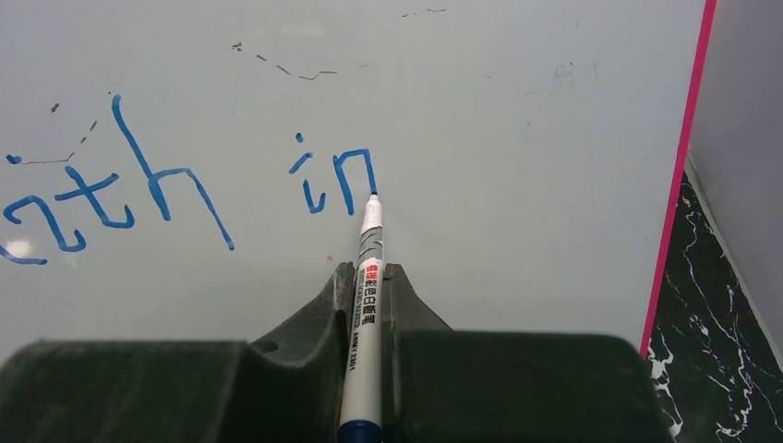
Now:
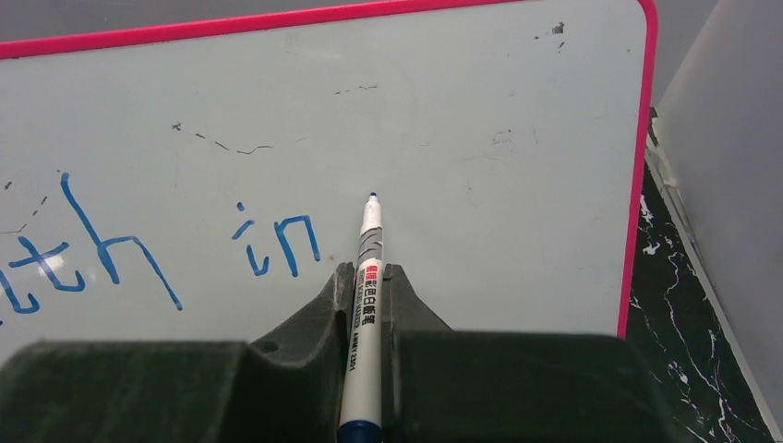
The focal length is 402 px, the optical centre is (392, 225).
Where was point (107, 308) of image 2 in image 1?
[156, 247]
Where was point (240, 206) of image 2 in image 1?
[299, 137]
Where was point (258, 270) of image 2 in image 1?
[314, 208]
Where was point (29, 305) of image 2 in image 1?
[75, 242]
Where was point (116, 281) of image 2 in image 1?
[167, 218]
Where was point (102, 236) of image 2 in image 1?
[154, 168]
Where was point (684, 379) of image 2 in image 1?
[705, 332]
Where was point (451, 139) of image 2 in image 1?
[516, 70]
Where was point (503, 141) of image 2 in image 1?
[567, 74]
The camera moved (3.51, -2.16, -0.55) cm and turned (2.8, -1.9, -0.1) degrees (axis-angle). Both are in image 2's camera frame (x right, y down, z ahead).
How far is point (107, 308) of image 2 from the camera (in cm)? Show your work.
In image 1: (156, 247)
Lens distortion: small
With the camera's turn undone = (156, 247) rotated by (-2.8, 1.9, 0.1) degrees = (173, 266)
Parallax in x = 173 - 107 = 66 px
Pixels from centre = 173 - 392 = -219 px
Depth = (focal length * move right - pixels from centre * move ahead) / parallax = (402 * 3.51 - (-219) * (-0.55)) / 66 = (1411.02 - 120.45) / 66 = 1290.57 / 66 = 19.6 cm
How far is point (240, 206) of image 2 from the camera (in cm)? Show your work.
In image 1: (299, 137)
Lens distortion: small
With the camera's turn undone = (299, 137) rotated by (-2.8, 1.9, 0.1) degrees = (314, 158)
Parallax in x = 314 - 240 = 74 px
Pixels from centre = 314 - 392 = -78 px
Depth = (focal length * move right - pixels from centre * move ahead) / parallax = (402 * 3.51 - (-78) * (-0.55)) / 74 = (1411.02 - 42.9) / 74 = 1368.12 / 74 = 18.5 cm
